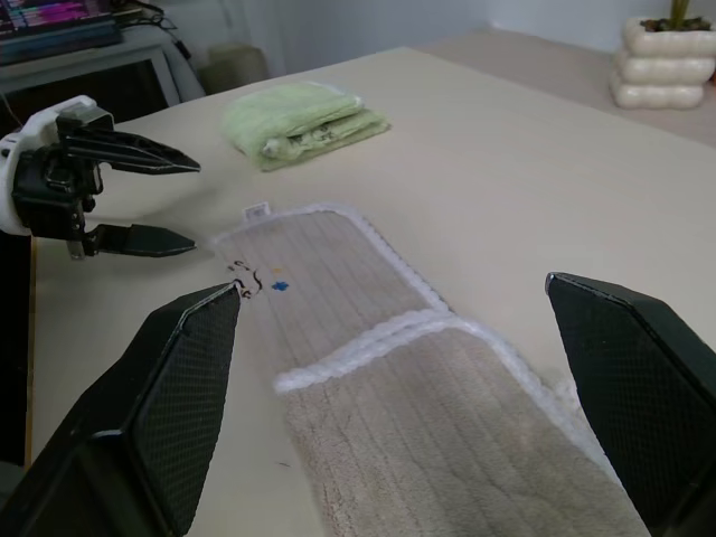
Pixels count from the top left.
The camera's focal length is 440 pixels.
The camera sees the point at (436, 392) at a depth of 239 millimeters.
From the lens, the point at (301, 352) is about 269 millimeters away.
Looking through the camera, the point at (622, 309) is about 74 millimeters away.
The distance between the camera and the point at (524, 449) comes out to 210 millimeters.
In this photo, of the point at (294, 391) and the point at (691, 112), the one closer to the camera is the point at (294, 391).
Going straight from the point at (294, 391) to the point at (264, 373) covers 24 millimeters.
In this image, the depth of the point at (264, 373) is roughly 262 millimeters.
